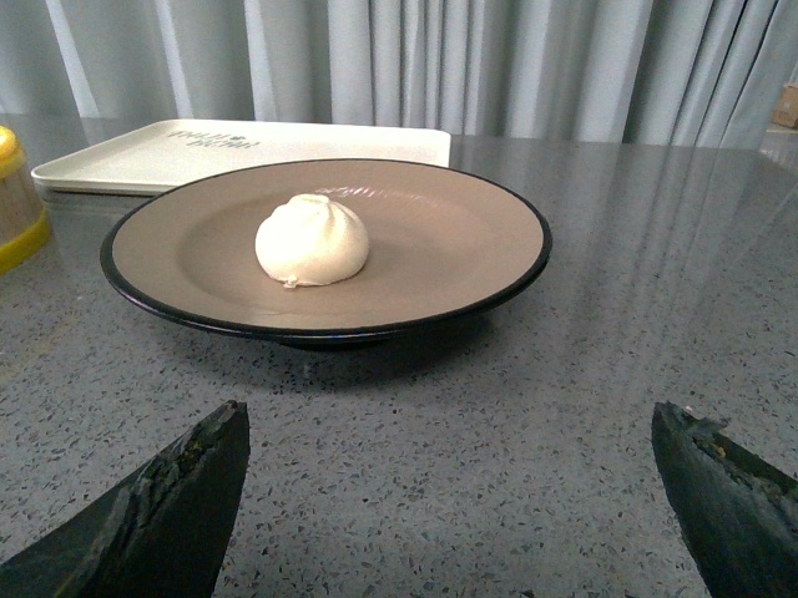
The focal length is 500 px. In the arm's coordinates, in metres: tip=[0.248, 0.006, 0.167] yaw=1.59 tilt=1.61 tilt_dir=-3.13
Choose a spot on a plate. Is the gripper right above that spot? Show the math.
Plate: at (461, 243)
Spot straight below the gripper: below the picture
Offset right in the picture ≈ 0.027 m
Offset up in the picture ≈ 0.186 m
Picture right, in the arm's axes = (cos(yaw), sin(yaw)) = (cos(1.59), sin(1.59)) = (-0.019, 1.000)
Picture up, in the arm's axes = (-sin(yaw), cos(yaw)) = (-1.000, -0.019)
Move = offset right × picture right + offset up × picture up = 0.027 × (-0.019, 1.000) + 0.186 × (-1.000, -0.019) = (-0.187, 0.023) m
Target = tip + move = (0.248, 0.006) + (-0.187, 0.023) = (0.061, 0.029) m
Length of the move = √((-0.187)² + 0.023²) = 0.188 m
Lined up (within 0.02 m)? 0.188 ≥ 0.02, so no
